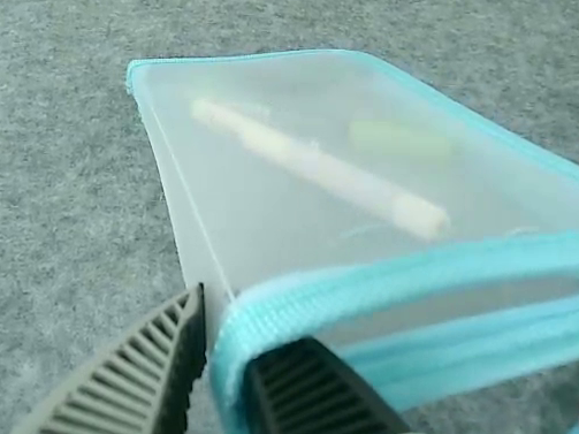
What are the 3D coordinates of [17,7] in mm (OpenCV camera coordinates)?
(-156, -121, 297)

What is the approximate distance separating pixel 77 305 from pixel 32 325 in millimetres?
18

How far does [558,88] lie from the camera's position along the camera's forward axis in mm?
291

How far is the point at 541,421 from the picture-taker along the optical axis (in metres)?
0.202

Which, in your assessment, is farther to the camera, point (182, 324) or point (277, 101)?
point (277, 101)

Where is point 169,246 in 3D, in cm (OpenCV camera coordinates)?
(-5.4, 1.3, 23.0)

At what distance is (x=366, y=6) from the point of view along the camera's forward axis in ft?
1.047

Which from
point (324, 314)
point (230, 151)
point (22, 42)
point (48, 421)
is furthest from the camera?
point (22, 42)

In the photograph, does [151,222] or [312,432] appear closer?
[312,432]

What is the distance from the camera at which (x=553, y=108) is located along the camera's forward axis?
28.4cm

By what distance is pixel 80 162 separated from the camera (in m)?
0.245

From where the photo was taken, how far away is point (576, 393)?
0.208 m

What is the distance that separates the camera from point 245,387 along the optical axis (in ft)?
0.333

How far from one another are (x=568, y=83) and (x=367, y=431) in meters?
0.273

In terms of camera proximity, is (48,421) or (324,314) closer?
(48,421)

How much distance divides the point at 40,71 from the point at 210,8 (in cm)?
10.3

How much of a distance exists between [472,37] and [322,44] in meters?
0.086

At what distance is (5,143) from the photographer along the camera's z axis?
0.813 ft

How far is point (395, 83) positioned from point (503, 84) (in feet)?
0.190

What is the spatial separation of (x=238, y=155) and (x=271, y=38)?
11.0cm

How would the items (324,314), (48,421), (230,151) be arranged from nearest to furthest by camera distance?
(48,421) → (324,314) → (230,151)

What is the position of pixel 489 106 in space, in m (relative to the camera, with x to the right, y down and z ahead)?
(0.106, -0.059, 0.287)

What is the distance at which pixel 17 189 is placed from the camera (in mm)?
235
